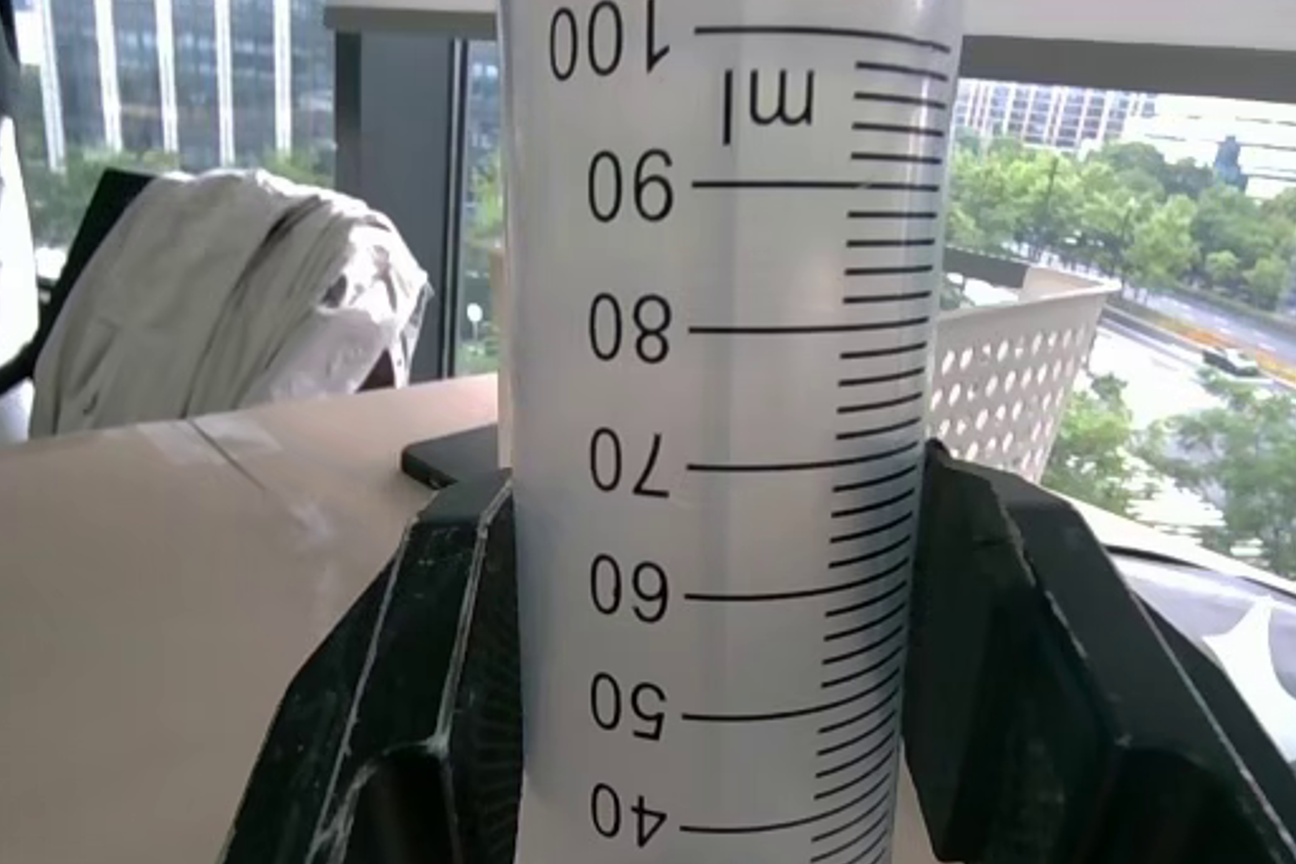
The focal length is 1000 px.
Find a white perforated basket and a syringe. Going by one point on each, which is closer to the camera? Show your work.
White perforated basket: pixel (1009, 360), depth ≈ 37.2 cm
Syringe: pixel (728, 13), depth ≈ 6.8 cm
Compare the depths: 6.8 < 37.2
Closer: syringe
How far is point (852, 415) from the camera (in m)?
0.076
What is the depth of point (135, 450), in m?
0.475
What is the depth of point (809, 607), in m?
0.079
